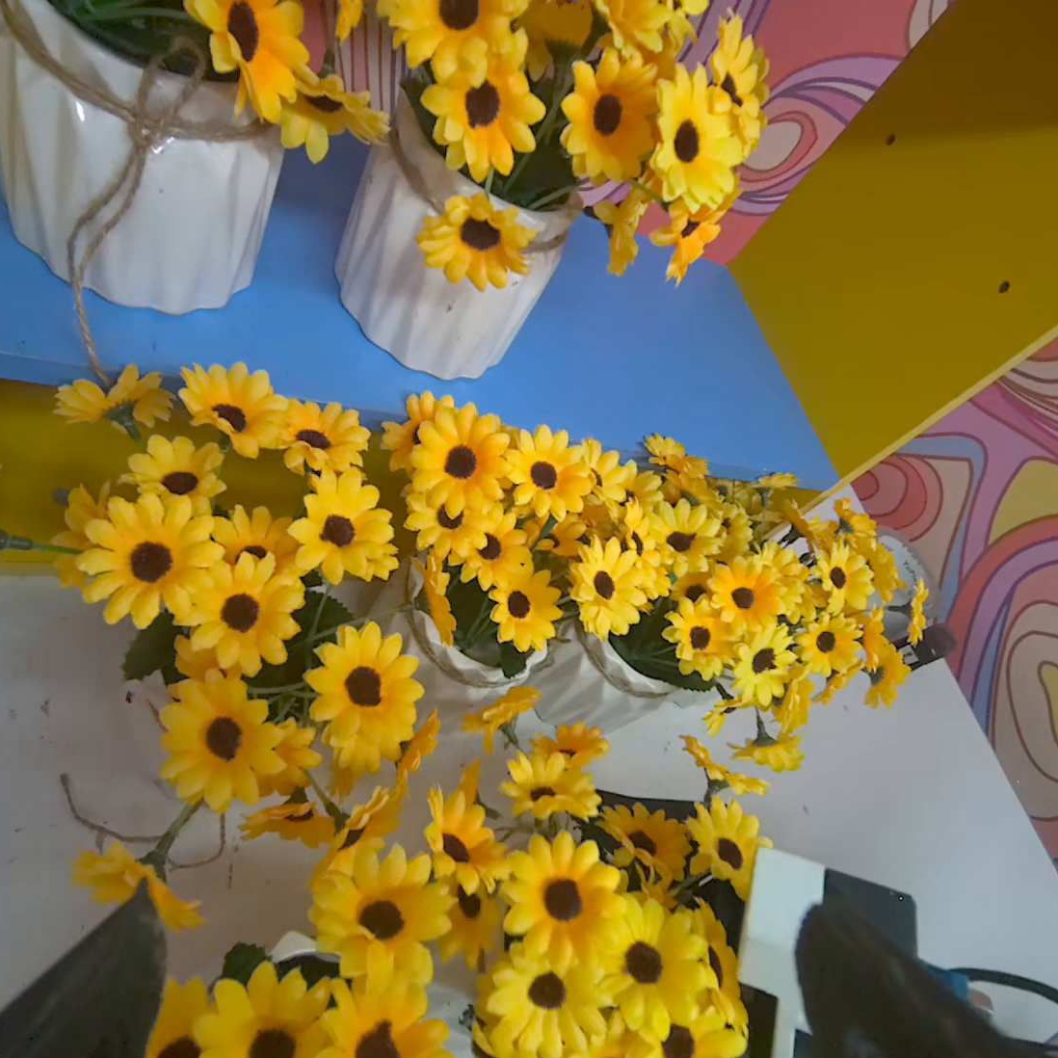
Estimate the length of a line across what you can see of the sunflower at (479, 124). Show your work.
True span ≈ 3.5 cm
Opposite edges: (435, 141), (541, 102)
Apparent span = √((541 - 435)² + (141 - 102)²) = 113 px
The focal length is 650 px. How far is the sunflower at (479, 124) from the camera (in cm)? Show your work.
Distance from the camera = focal length × true span / apparent span = 650 × 3.5 / 113 = 20.1 cm
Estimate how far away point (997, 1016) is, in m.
0.47
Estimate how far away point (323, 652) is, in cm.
19.7
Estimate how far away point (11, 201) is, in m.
0.22
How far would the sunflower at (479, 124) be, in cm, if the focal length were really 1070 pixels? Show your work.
Distance from the camera = focal length × true span / apparent span = 1070 × 3.5 / 113 = 33.1 cm
